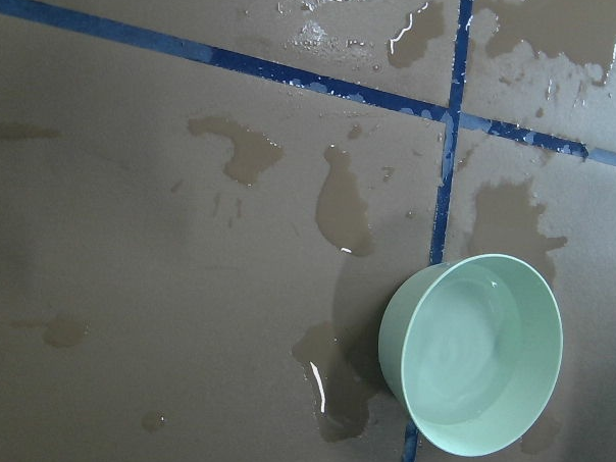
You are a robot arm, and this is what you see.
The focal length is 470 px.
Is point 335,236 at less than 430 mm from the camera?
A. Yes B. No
A.
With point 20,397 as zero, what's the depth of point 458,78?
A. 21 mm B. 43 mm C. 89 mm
C.
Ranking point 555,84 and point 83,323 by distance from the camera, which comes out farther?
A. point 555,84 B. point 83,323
A.
